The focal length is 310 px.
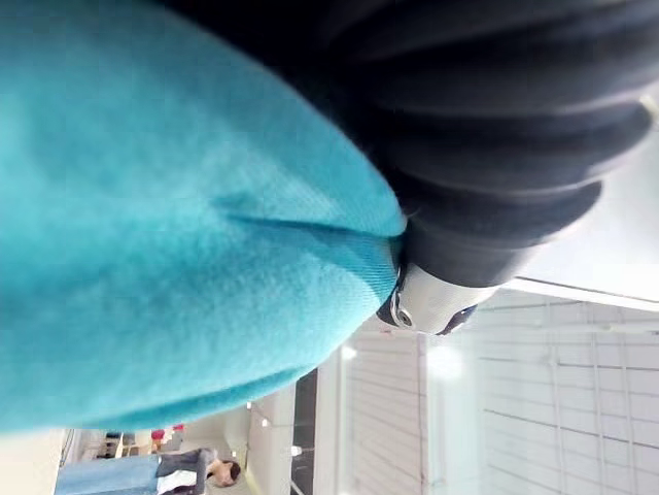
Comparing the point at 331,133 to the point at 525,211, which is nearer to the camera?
the point at 331,133

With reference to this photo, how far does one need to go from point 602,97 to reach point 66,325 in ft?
0.516

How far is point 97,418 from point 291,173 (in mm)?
85

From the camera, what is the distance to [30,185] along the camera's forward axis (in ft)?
0.208

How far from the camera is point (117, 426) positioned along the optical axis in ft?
0.252

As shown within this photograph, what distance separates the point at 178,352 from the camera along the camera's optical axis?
7.6 centimetres

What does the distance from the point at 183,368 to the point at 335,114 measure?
0.069m

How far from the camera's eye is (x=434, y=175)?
80 mm

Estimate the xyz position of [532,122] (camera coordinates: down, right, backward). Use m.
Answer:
(-0.030, 0.043, -0.069)

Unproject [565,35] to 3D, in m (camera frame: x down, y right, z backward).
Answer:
(-0.039, 0.040, -0.054)

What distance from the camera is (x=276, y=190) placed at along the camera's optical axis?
67 millimetres

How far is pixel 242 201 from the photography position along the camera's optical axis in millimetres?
68

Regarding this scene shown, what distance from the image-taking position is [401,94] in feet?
0.227

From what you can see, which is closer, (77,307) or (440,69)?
(440,69)

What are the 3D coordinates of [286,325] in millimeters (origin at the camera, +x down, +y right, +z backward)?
(19, -14, -87)

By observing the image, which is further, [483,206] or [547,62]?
[483,206]

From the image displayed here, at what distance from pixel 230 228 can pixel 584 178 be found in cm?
8.5

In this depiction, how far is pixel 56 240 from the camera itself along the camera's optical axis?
91 millimetres

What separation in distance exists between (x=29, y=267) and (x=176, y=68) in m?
0.076

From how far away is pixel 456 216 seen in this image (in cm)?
9.1

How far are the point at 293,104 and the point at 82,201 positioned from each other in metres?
0.063
